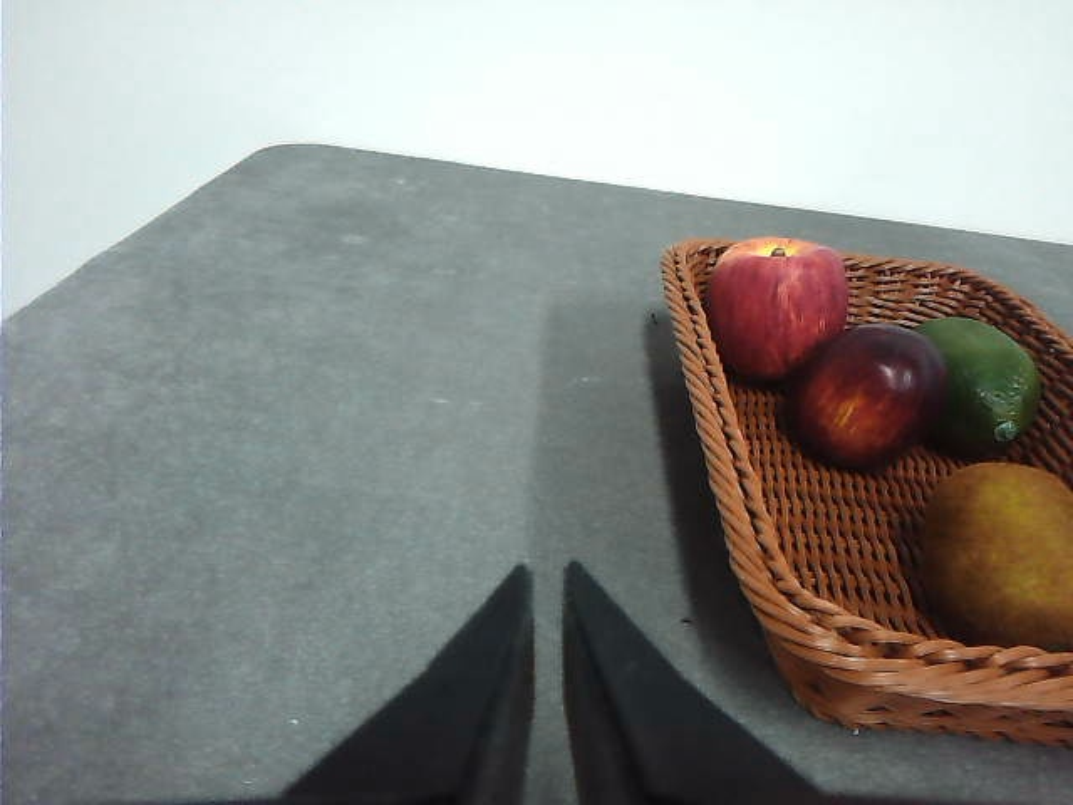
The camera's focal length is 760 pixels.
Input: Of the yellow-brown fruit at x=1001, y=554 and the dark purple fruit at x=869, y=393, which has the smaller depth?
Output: yellow-brown fruit
